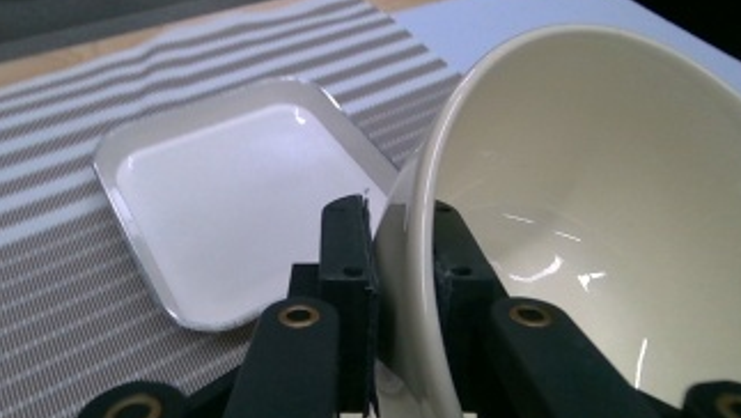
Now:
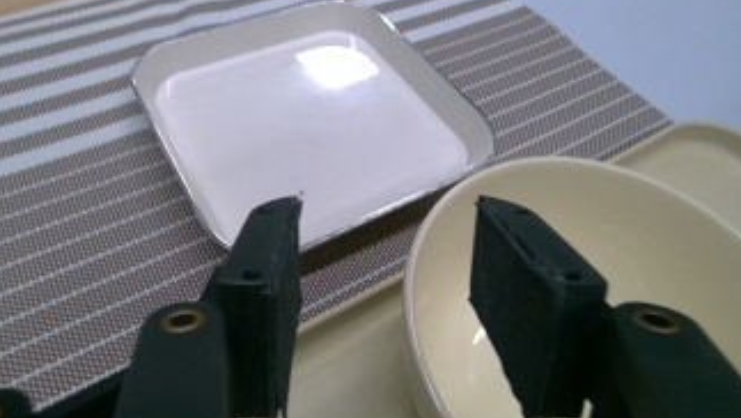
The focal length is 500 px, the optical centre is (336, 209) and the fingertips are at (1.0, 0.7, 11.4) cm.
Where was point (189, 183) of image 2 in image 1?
[144, 257]
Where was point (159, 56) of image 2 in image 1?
[119, 135]
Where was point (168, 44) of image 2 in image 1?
[127, 125]
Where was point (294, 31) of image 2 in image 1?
[245, 106]
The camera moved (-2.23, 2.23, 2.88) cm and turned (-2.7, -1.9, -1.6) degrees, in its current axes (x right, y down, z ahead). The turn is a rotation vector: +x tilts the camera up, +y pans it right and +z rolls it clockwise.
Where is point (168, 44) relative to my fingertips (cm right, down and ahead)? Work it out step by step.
Same point in image 1: (127, 125)
Lens distortion: small
Corrected for the turn = (127, 125) rotated by (2.7, 1.9, 1.6) degrees = (147, 96)
Parallax in y = 96 - 44 = 52 px
Pixels from centre = 96 - 209 = -113 px
Depth = (focal length * move down - pixels from centre * move ahead) / parallax = (500 * 2.23 - (-113) * 2.88) / 52 = (1115 - (-325.44)) / 52 = 1440.44 / 52 = 27.7 cm
Right of the camera = (x - centre x) * depth / focal length = (168 - 336) * 27.7 / 500 = -9.3 cm
Down from the camera = (y - centre y) * depth / focal length = (44 - 209) * 27.7 / 500 = -9.1 cm
From the fingertips = (right, down, depth) - fingertips = (-9.3, -9.1, 27.7) - (1.0, 0.7, 11.4) = (-10.3, -9.8, 16.3) cm
Would closing now pinch that exact spot? no
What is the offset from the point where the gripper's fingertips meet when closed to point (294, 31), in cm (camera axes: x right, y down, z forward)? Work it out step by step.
Same point in image 1: (245, 106)
Lens distortion: small
Corrected for the turn = (245, 106) rotated by (2.7, 1.9, 1.6) degrees = (264, 80)
Parallax in y = 80 - 31 = 49 px
Pixels from centre = 80 - 209 = -129 px
Depth = (focal length * move down - pixels from centre * move ahead) / parallax = (500 * 2.23 - (-129) * 2.88) / 49 = (1115 - (-371.52)) / 49 = 1486.52 / 49 = 30.3 cm
Right of the camera = (x - centre x) * depth / focal length = (294 - 336) * 30.3 / 500 = -2.5 cm
Down from the camera = (y - centre y) * depth / focal length = (31 - 209) * 30.3 / 500 = -10.8 cm
From the fingertips = (right, down, depth) - fingertips = (-2.5, -10.8, 30.3) - (1.0, 0.7, 11.4) = (-3.5, -11.5, 18.9) cm
Would closing now pinch that exact spot? no
